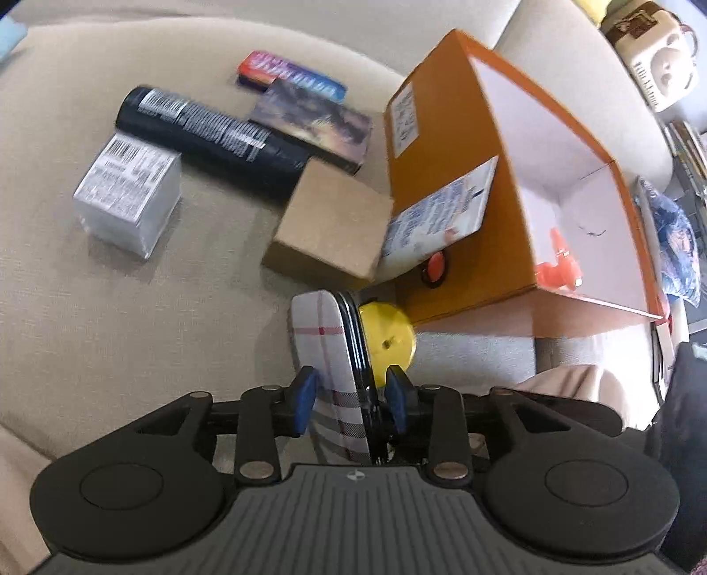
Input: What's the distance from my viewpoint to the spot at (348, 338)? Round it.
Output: About 14 centimetres
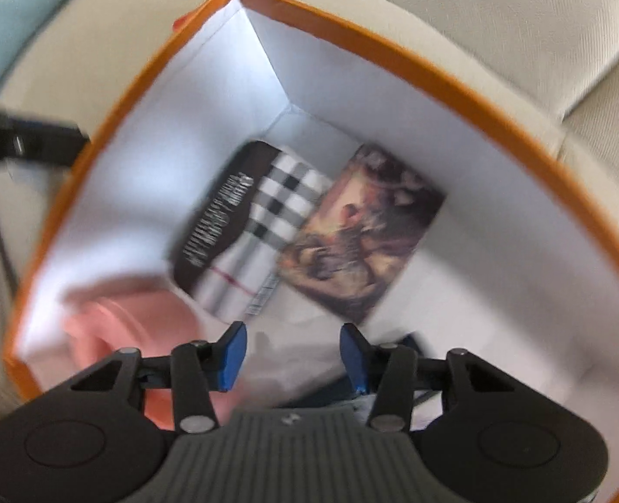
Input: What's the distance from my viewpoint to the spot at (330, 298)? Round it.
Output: About 17 centimetres
